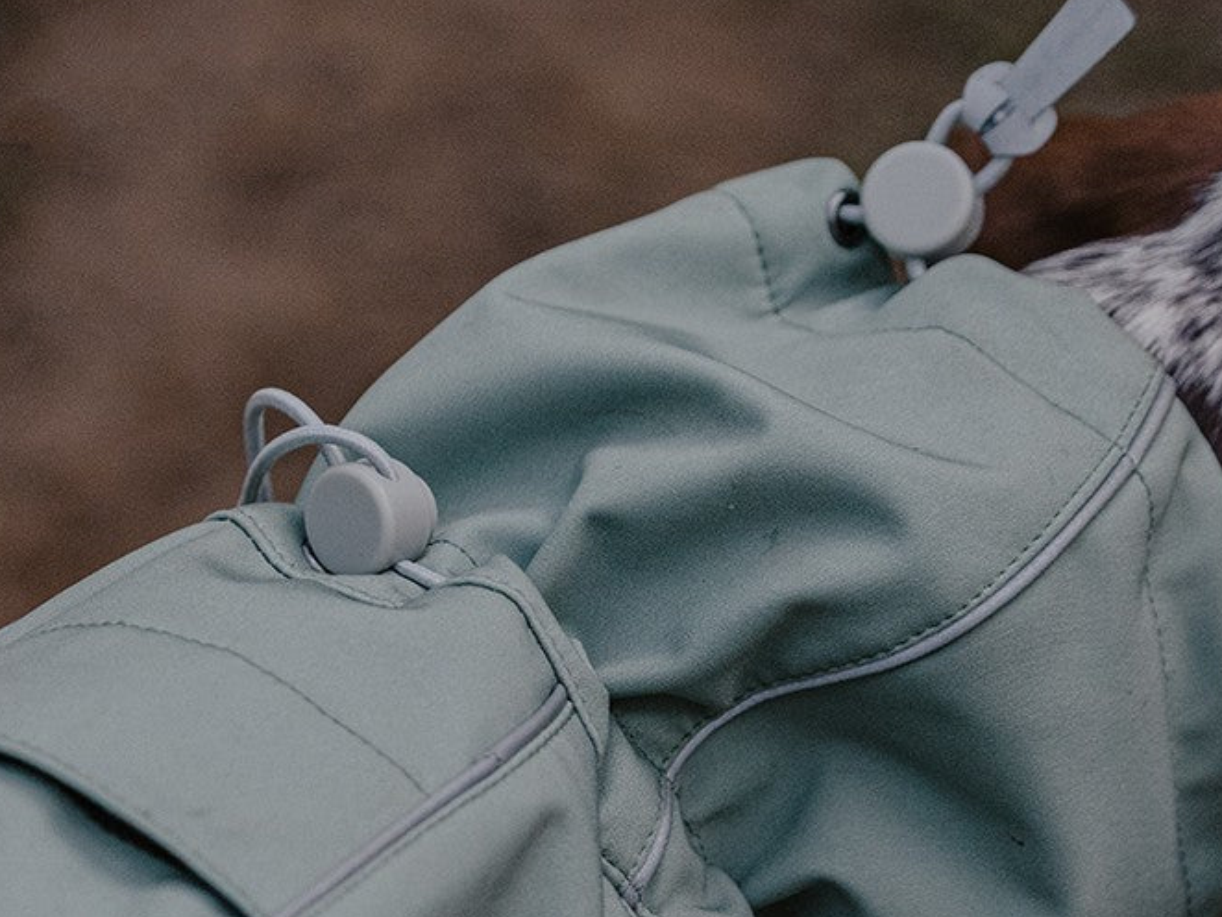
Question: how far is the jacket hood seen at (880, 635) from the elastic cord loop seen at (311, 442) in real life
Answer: 107 mm.

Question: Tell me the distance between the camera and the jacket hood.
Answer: 612 mm.

